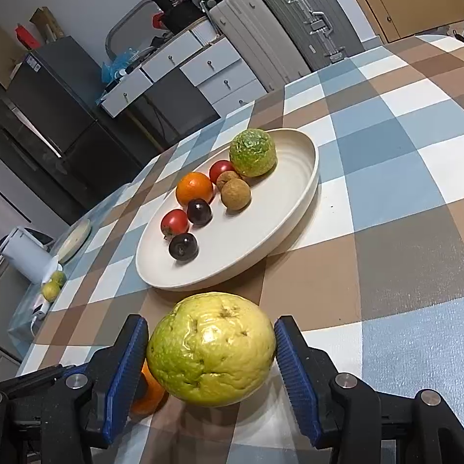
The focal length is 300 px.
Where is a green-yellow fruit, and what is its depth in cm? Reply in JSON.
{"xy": [251, 151], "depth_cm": 26.3}
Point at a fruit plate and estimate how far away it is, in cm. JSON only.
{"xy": [235, 239], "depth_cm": 25.0}
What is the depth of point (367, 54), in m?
0.355
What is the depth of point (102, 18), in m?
1.685
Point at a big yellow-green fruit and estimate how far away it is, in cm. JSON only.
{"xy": [211, 352], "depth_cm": 9.9}
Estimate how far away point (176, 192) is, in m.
0.317
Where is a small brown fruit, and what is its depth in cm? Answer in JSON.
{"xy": [235, 193], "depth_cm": 25.9}
